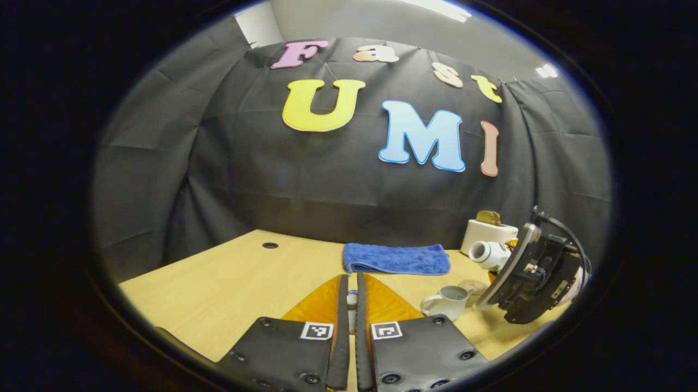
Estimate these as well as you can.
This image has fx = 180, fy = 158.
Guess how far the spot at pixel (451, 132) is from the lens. ~64.1 cm.
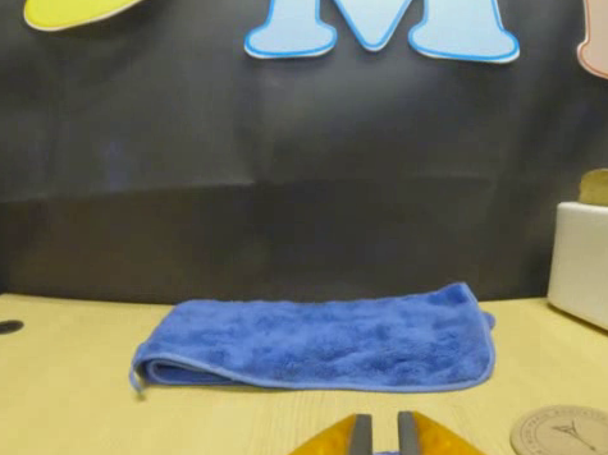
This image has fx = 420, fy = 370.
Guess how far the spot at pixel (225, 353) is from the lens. ~37.2 cm.
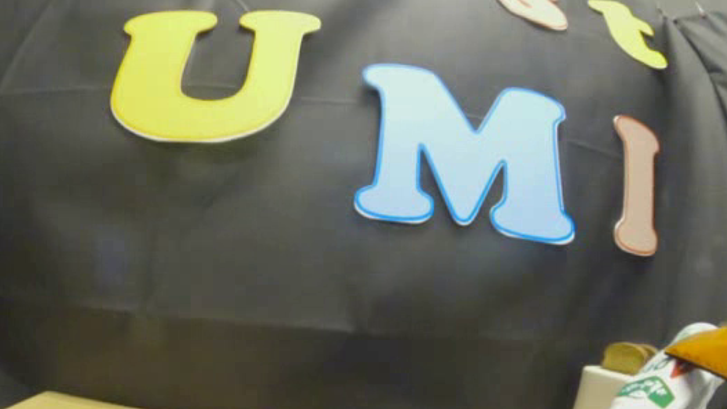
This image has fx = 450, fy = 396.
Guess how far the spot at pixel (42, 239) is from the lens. ~56.6 cm.
